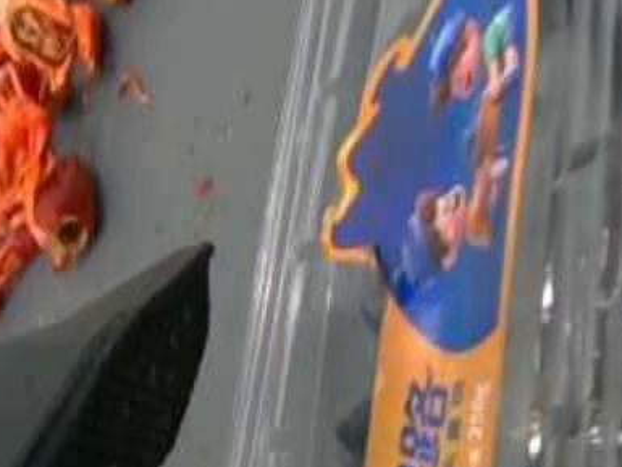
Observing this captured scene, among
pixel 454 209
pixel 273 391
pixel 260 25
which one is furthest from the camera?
pixel 260 25

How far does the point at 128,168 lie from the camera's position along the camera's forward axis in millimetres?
351

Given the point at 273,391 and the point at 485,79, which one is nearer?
the point at 485,79

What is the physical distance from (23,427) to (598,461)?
3.85 inches

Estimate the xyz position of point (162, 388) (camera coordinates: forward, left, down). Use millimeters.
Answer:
(110, 19, 16)

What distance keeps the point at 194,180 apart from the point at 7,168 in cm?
12.7

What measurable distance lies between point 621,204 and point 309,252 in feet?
0.35

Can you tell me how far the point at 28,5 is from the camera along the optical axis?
44.4 cm

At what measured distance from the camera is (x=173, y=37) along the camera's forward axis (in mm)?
360

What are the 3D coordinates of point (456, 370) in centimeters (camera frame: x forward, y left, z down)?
(14.6, -2.7, 2.0)

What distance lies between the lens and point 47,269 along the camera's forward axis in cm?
38.0

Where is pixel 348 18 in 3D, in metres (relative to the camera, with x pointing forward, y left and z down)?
(0.255, -0.013, -0.051)

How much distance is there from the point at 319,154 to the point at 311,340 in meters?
0.05

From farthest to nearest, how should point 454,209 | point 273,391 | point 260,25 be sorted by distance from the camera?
point 260,25, point 273,391, point 454,209

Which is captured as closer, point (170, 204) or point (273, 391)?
point (273, 391)

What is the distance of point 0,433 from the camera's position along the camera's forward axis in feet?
0.28

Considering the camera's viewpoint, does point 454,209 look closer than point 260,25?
Yes

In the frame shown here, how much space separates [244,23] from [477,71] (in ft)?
0.55

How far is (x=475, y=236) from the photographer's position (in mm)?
150

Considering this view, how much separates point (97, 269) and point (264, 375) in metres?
0.13

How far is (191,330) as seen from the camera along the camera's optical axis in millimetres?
119

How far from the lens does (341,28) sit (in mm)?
257

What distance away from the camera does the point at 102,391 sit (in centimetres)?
9.4
